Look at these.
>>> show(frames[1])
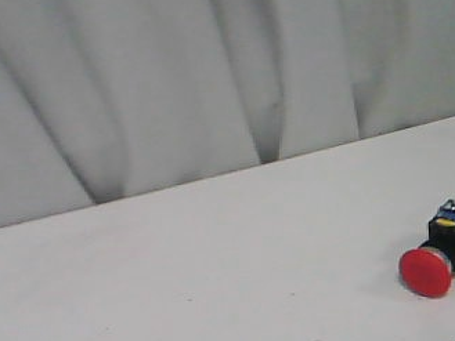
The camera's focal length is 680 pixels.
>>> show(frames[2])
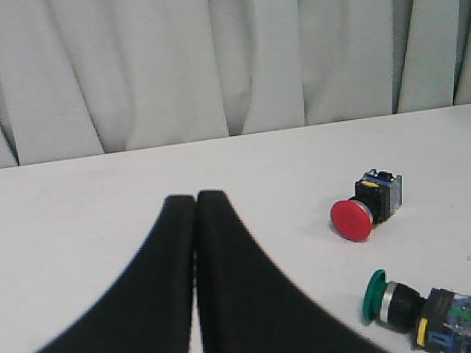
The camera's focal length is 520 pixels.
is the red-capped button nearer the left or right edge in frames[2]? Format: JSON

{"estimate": "right"}

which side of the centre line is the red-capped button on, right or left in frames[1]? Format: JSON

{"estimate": "right"}

